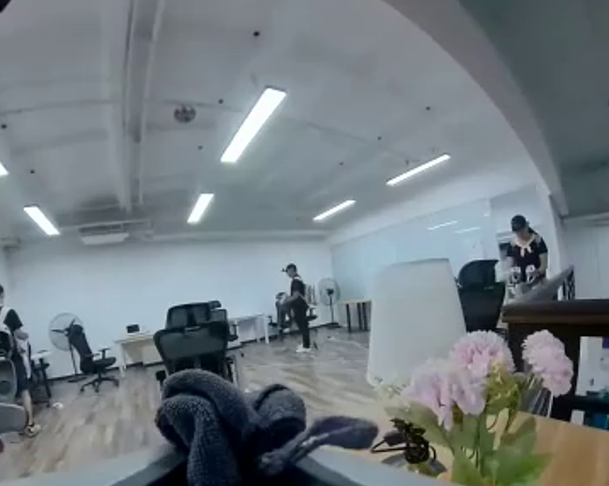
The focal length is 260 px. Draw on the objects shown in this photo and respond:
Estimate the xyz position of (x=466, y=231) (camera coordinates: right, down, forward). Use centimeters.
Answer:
(289.4, -30.7, 453.3)

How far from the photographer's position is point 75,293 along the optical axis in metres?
3.646

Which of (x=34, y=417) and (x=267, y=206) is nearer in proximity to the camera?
(x=34, y=417)

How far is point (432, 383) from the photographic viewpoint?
0.203m

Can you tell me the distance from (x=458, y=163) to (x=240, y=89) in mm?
4040

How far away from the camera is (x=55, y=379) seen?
290.8cm

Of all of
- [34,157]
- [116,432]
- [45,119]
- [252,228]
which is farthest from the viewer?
[252,228]

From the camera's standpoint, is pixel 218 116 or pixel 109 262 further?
pixel 109 262

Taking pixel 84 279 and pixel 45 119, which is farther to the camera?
pixel 84 279

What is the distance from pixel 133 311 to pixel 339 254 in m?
4.913

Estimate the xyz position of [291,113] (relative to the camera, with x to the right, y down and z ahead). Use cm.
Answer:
(-12.2, -181.6, 361.2)

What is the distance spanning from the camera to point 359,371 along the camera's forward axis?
9.867 feet

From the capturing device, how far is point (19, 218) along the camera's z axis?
2892mm

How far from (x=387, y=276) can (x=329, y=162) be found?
16.544ft

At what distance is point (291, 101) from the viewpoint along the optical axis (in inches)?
132.78

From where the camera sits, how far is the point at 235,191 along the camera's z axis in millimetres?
5332

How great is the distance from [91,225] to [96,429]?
11.799 ft

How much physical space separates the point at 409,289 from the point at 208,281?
5376 millimetres

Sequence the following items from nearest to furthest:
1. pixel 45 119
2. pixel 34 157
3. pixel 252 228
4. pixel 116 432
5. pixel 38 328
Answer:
pixel 116 432 → pixel 45 119 → pixel 34 157 → pixel 38 328 → pixel 252 228

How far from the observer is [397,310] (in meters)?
0.340

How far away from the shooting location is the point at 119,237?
4247 mm

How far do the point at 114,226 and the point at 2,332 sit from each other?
3.080 m

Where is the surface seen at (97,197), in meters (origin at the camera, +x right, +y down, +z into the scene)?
(-3.456, -0.996, 3.639)
